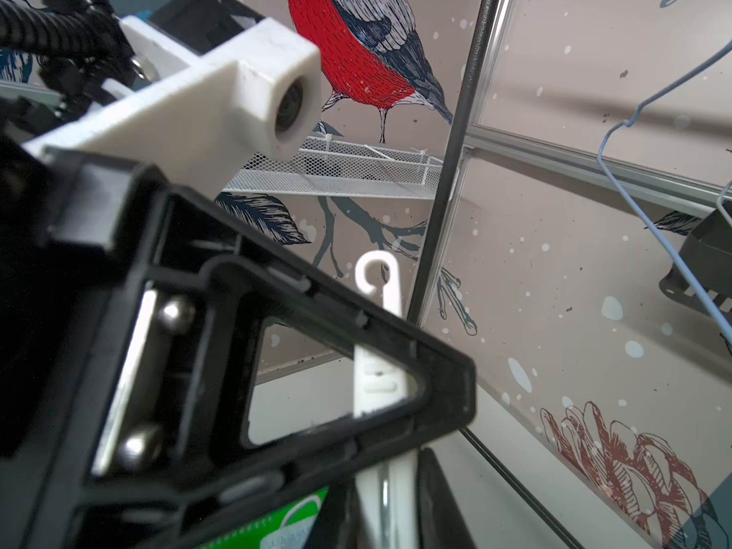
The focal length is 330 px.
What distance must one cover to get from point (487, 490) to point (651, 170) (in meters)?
0.46

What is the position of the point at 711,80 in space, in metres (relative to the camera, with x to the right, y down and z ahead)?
(0.419, -0.219, 0.367)

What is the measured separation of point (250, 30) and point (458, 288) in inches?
26.25

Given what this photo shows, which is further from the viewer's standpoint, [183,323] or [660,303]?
[660,303]

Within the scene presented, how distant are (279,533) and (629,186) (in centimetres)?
51.8

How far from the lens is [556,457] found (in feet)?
1.84

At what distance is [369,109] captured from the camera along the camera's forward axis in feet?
1.75

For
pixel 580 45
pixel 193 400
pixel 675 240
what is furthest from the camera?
pixel 580 45

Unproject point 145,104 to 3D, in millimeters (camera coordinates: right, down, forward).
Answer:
(-52, -38, 83)

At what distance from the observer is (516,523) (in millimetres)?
421

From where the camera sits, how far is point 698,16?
14.61 inches

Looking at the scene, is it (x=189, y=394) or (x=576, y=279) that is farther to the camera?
(x=576, y=279)

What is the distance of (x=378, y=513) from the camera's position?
0.241 ft

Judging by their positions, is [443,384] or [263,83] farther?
[263,83]

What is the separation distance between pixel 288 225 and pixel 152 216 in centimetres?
49.3

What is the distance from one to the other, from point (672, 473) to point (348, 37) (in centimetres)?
73.7

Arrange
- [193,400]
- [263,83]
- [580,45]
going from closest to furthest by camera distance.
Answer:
[193,400], [263,83], [580,45]

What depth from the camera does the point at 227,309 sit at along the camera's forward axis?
0.07 meters

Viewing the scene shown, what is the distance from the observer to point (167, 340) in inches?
2.55

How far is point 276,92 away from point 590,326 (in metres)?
0.58

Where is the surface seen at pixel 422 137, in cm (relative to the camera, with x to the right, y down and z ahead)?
(10.7, -23.9, 60.8)

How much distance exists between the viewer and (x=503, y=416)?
0.58 meters

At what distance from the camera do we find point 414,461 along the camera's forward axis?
77 mm
